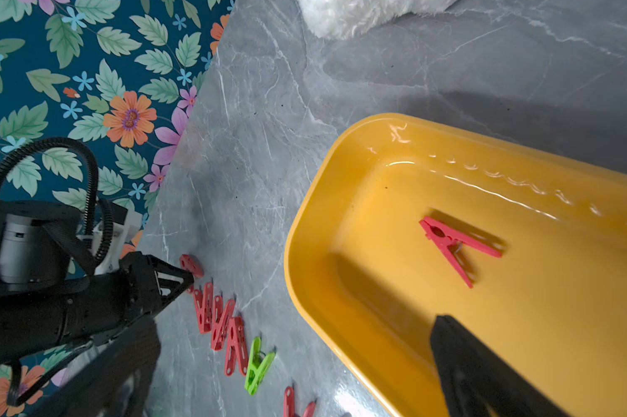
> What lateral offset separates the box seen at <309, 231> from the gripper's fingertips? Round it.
Right 2 centimeters
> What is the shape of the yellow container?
The yellow container appears rectangular with rounded corners.
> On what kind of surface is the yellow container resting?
A grey, marble-patterned surface.
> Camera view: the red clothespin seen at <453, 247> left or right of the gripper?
Right
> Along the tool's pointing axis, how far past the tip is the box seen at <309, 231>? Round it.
14 centimeters
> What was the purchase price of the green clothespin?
The photo cannot tell.
